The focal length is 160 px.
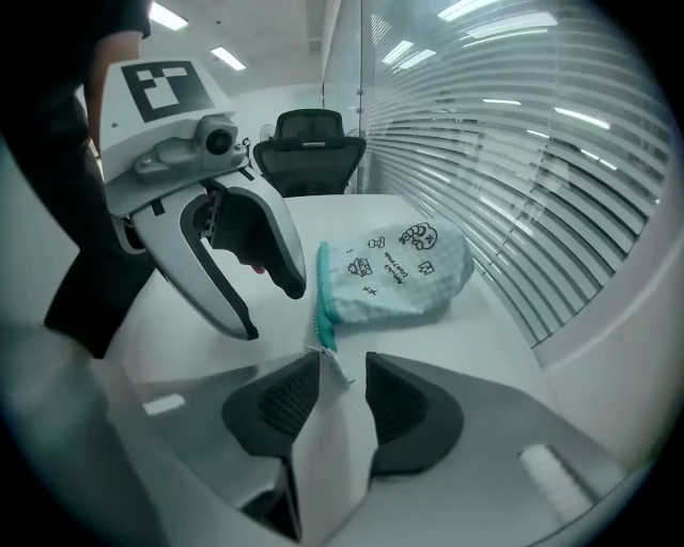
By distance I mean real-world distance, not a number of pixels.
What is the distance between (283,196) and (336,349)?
90.5 centimetres

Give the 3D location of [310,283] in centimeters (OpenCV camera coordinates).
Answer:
(-4.0, 1.4, 20.4)

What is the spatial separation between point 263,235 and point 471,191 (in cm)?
35.9

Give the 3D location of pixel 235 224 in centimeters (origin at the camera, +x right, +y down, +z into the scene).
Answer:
(-8.5, -3.8, 11.3)

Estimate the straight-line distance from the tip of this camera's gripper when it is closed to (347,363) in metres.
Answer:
0.04

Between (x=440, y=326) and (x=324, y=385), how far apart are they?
0.14m

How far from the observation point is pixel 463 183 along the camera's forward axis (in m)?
0.26

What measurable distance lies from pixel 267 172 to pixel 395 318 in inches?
33.02

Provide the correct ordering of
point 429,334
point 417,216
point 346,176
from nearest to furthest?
point 429,334, point 417,216, point 346,176

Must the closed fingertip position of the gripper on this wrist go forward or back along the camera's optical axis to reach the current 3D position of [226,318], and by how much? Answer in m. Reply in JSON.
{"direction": "back", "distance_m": 0.035}

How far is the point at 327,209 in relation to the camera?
376 mm

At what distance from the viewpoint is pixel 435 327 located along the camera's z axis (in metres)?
0.16

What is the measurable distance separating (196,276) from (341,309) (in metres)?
0.12

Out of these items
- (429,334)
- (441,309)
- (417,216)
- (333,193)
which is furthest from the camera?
(333,193)

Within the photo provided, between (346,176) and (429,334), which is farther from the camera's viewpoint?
(346,176)

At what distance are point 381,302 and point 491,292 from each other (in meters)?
0.19

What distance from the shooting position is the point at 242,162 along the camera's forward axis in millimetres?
98

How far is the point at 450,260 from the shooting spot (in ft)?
0.52

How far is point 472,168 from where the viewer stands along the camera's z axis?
0.742 ft

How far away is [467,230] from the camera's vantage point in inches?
10.70

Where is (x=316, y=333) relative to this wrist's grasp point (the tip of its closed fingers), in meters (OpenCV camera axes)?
(-0.018, 0.008, 0.048)

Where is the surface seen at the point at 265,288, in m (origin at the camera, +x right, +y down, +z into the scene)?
(-0.098, 0.021, 0.196)

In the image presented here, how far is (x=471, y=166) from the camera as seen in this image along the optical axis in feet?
0.75

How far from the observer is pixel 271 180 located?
2.332ft

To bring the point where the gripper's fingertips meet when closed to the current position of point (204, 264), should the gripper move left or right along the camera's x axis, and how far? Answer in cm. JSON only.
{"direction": "left", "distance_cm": 6.4}

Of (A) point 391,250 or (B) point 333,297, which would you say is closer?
(B) point 333,297

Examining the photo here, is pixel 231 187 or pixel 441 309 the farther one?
pixel 441 309
